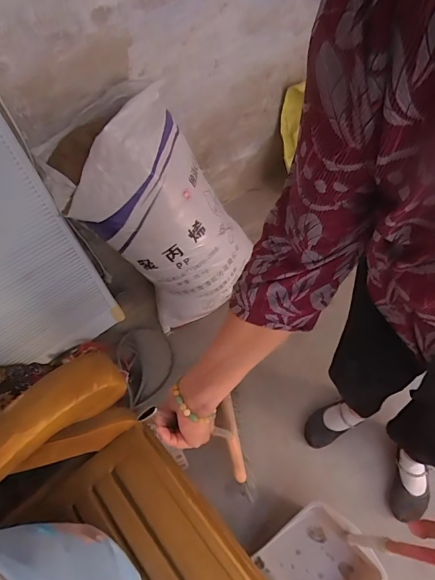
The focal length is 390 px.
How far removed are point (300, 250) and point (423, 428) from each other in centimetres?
62.6

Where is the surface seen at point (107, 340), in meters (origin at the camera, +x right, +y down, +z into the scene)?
(-0.368, 0.168, 1.313)

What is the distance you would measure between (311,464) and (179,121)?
3.602 feet

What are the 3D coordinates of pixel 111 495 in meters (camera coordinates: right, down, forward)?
(-0.236, 0.456, 0.868)

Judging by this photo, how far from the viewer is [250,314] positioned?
413 millimetres

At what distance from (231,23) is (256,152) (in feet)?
1.62

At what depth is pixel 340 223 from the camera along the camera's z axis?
12.73 inches

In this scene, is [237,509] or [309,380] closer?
[237,509]

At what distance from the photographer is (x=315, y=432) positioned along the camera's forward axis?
43.90 inches

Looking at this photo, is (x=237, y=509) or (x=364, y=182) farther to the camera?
(x=237, y=509)

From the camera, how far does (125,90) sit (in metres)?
1.02

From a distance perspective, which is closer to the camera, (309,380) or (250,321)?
(250,321)

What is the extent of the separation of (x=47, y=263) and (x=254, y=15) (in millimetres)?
943

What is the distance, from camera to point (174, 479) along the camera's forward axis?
87.5 centimetres

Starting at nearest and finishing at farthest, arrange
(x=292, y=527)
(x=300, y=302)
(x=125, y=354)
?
(x=300, y=302) → (x=292, y=527) → (x=125, y=354)

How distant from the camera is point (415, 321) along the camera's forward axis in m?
0.43

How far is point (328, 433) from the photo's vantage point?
110.6 centimetres

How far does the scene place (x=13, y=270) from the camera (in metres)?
1.02

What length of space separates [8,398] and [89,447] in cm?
33.4

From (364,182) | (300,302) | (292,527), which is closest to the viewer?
(364,182)

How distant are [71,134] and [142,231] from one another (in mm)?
306

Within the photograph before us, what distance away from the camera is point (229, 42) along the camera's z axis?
1.16 m

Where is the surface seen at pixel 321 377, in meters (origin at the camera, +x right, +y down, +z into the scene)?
(0.300, 0.254, 1.134)
